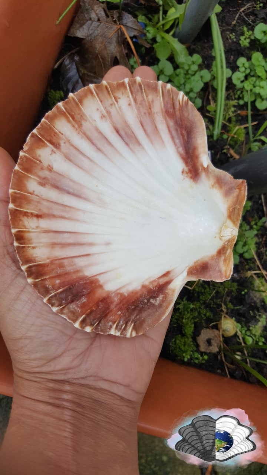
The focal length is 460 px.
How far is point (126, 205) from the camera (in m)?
0.227
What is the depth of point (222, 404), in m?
0.258
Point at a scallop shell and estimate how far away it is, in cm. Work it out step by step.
Pixel: (121, 205)
Edges: (106, 332), (137, 78)
Size in pixels = √((137 − 106)² + (332 − 78)²) = 256 px
Actual size ≈ 12.6 cm
Distance from the camera = focal length × actual size ÷ size in pixels = 460 × 12.6 ÷ 256 = 22.6 cm
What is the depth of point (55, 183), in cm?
22.3
